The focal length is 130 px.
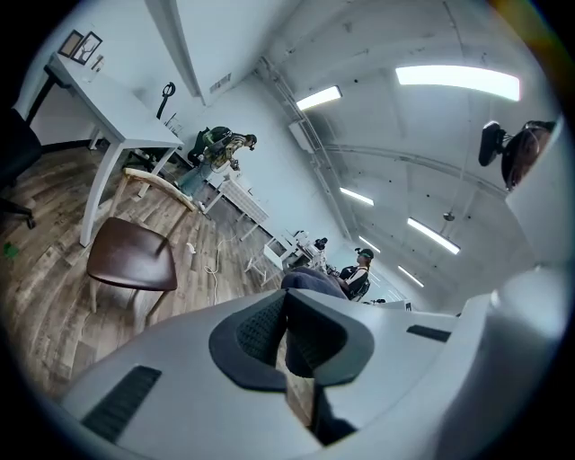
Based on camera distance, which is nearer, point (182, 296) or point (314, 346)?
point (314, 346)

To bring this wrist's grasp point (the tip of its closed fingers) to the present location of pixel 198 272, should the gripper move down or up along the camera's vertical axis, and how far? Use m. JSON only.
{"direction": "down", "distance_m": 0.409}

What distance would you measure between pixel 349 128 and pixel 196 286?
3960 millimetres

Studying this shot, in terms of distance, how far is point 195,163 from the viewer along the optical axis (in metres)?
2.665

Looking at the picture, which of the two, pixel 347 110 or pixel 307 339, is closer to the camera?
pixel 307 339

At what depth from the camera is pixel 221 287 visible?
1.272 meters

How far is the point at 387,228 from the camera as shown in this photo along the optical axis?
4553mm

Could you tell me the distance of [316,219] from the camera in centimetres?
554.0

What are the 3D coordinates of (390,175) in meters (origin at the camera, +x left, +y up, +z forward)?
(-2.631, 1.257, 2.789)

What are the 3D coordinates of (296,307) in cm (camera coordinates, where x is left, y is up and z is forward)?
(-0.8, -5.9, 8.9)

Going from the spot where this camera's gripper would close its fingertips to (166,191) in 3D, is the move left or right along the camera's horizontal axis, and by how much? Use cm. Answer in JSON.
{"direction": "left", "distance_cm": 59.1}

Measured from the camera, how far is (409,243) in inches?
154.49

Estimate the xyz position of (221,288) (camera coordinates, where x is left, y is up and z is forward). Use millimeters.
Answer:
(663, -658, 1263)

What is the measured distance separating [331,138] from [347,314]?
4.359 metres

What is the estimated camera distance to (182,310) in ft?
2.448

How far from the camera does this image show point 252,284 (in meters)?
1.792

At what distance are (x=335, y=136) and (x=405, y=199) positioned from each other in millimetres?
2513

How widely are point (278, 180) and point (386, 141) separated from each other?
3096 millimetres

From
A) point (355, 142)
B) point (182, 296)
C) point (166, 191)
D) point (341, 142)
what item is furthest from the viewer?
point (341, 142)

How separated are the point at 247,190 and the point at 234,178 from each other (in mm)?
373

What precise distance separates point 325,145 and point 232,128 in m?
2.754

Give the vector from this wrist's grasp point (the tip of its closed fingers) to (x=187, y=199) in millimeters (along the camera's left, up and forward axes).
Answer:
(516, 188, 500)

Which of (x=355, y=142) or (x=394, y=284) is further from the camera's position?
(x=394, y=284)

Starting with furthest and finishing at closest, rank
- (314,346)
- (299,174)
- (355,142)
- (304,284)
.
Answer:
(299,174)
(355,142)
(304,284)
(314,346)

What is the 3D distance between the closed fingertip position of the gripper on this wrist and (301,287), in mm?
23

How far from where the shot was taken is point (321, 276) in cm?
15.6

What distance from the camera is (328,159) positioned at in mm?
3568
